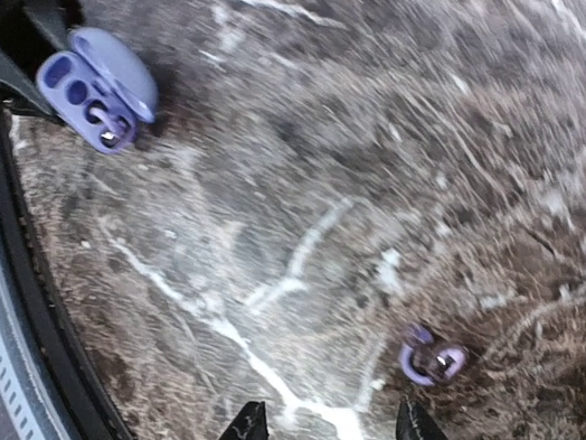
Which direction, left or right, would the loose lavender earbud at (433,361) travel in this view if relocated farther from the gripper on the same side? right
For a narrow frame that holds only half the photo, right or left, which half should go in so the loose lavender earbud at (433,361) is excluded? left
